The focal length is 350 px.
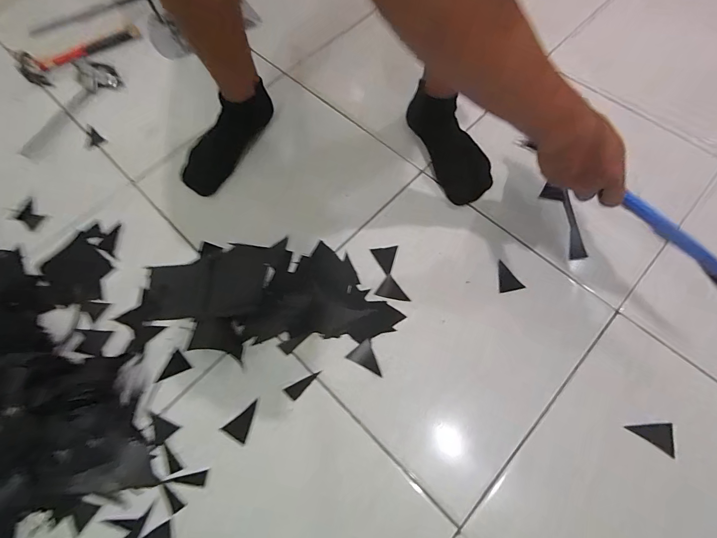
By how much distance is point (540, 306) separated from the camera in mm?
561

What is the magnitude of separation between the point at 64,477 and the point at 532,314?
70.6cm

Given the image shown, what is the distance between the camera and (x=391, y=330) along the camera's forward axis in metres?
0.548

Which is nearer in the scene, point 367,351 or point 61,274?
point 367,351

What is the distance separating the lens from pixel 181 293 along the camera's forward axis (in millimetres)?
587

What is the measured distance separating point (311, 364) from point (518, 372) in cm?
31.1

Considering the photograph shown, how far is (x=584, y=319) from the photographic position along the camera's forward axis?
550 mm

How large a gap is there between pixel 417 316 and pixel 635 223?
0.404 meters

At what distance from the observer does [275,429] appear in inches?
19.80

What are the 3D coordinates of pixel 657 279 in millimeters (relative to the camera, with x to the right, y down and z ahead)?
(480, 18, 565)

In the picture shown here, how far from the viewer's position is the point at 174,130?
73.3cm

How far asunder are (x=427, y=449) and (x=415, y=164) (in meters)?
0.484

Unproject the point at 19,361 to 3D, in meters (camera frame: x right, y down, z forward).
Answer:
(-0.481, 0.131, 0.501)

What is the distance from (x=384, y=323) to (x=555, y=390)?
0.266 m

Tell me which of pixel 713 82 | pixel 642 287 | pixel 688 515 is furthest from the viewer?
pixel 713 82

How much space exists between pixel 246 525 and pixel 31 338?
0.429m

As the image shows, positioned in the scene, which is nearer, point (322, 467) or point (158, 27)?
point (322, 467)

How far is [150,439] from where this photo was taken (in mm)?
500

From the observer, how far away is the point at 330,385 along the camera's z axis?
522 mm

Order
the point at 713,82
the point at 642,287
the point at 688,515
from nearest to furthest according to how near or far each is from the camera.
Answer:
the point at 688,515
the point at 642,287
the point at 713,82

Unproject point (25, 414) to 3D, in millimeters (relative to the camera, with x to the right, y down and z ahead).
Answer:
(-422, 184, 447)

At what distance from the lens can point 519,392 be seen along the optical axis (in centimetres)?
51.6
